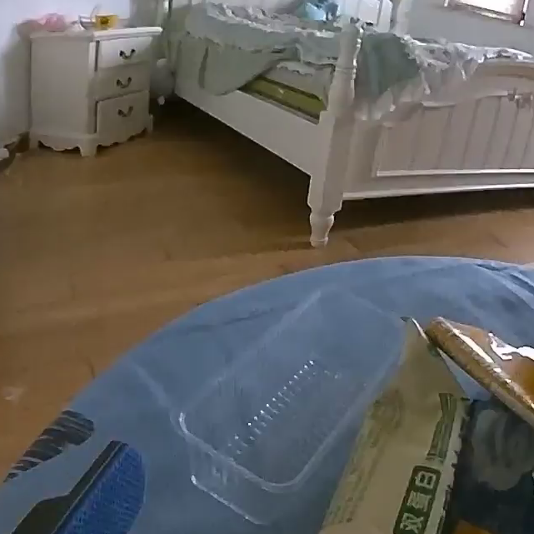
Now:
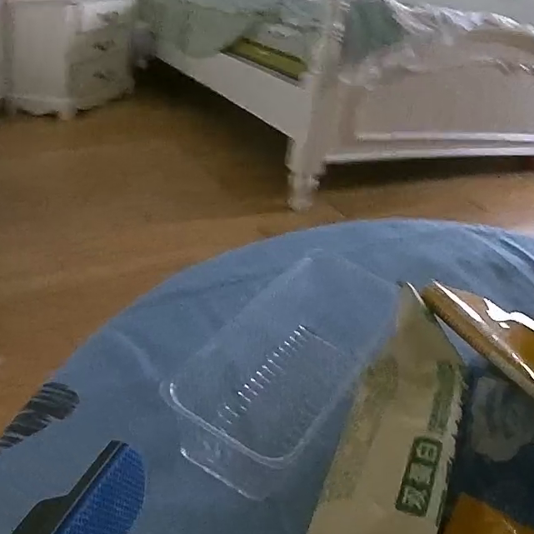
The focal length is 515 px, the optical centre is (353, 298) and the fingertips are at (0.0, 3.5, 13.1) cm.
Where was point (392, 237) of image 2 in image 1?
[404, 272]
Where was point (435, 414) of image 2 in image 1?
[435, 444]
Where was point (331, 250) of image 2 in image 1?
[343, 286]
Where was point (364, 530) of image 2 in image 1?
out of view
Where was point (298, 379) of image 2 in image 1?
[306, 411]
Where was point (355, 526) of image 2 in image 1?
out of view
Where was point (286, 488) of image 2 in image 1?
[290, 513]
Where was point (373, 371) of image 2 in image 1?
[379, 403]
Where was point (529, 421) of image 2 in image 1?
[530, 451]
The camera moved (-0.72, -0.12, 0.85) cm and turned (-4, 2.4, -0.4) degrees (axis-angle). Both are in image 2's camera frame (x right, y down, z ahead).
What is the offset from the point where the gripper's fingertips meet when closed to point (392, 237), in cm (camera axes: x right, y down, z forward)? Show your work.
Same point in image 1: (404, 272)
Lens distortion: small
With the camera's turn undone = (404, 272) rotated by (4, -2.4, 0.4) degrees = (383, 236)
Shift in x = 383 − 392 = -9 px, too small to triangulate
Depth ≈ 34.8 cm
Right of the camera = (x − centre x) × depth ÷ focal length = (392 − 353) × 34.8 ÷ 515 = 2.6 cm
Down from the camera = (y − centre y) × depth ÷ focal length = (237 − 298) × 34.8 ÷ 515 = -4.1 cm
Offset = (right, down, depth) − fingertips = (2.6, -4.1, 34.8) − (0.0, 3.5, 13.1) = (2.6, -7.6, 21.7) cm
Is that point where the fingertips would close? no
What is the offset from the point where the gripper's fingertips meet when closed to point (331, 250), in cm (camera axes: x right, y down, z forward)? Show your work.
Same point in image 1: (343, 286)
Lens distortion: too large to triangulate
Depth ≈ 31.7 cm
Right of the camera = (x − centre x) × depth ÷ focal length = (331 − 353) × 31.7 ÷ 515 = -1.4 cm
Down from the camera = (y − centre y) × depth ÷ focal length = (250 − 298) × 31.7 ÷ 515 = -3.0 cm
Offset = (right, down, depth) − fingertips = (-1.4, -3.0, 31.7) − (0.0, 3.5, 13.1) = (-1.4, -6.5, 18.6) cm
Is that point where the fingertips would close? no
